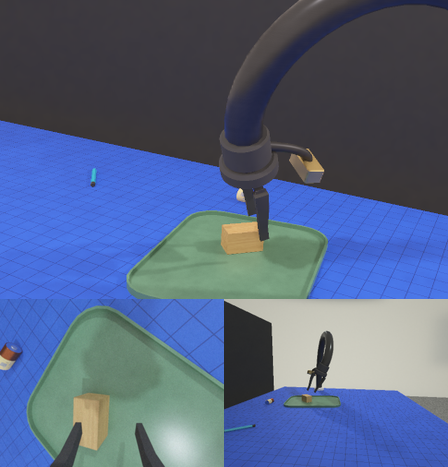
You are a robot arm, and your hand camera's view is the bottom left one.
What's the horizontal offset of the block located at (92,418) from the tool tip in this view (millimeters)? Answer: The TCP must translate sideways to align with the block located at (92,418), by 20 millimeters left.
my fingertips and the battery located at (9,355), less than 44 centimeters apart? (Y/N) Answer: Y.
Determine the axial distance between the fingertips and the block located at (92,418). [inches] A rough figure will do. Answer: Along the tool axis, the block located at (92,418) sits beyond the tool tip by 1 inch.
